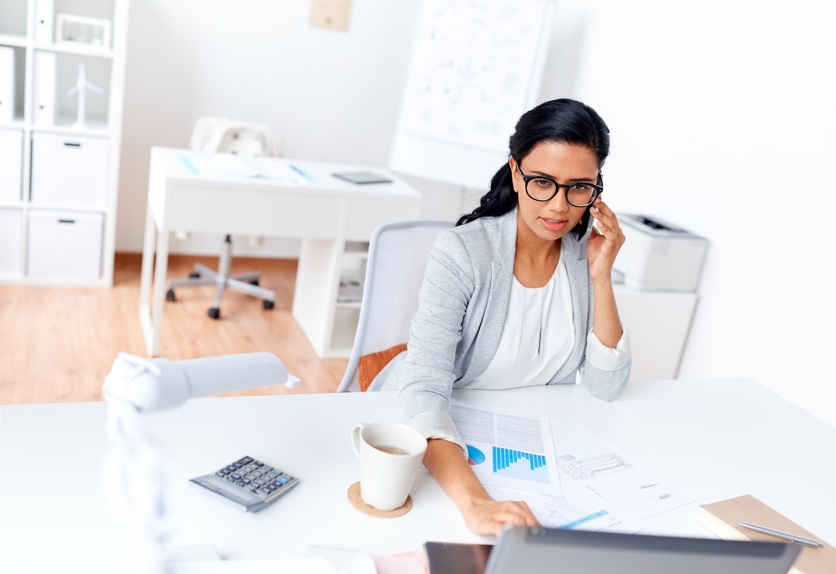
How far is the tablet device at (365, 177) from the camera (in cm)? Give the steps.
Endpoints: (332, 173), (391, 181)
Physical size: about 26.1 cm
Size in the image = sqrt((391 - 332)^2 + (181 - 173)^2) = 60 px
Focal length: about 720 px
Distance from the camera = focal length * physical size / size in the image = 720 * 26.1 / 60 = 313.2 cm
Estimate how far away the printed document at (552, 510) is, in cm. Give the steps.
Endpoints: (485, 487), (640, 527)
Physical size: about 22.1 cm
Size in the image = sqrt((640 - 485)^2 + (527 - 487)^2) = 160 px
Distance from the camera = focal length * physical size / size in the image = 720 * 22.1 / 160 = 99.5 cm
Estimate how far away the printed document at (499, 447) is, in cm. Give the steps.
Endpoints: (452, 400), (560, 495)
Physical size: about 22.8 cm
Size in the image = sqrt((560 - 452)^2 + (495 - 400)^2) = 144 px
Distance from the camera = focal length * physical size / size in the image = 720 * 22.8 / 144 = 114.0 cm
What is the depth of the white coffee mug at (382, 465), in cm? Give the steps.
Endpoints: (388, 421), (388, 510)
Physical size: about 11.4 cm
Size in the image = 510 - 421 = 89 px
Distance from the camera = focal length * physical size / size in the image = 720 * 11.4 / 89 = 92.2 cm
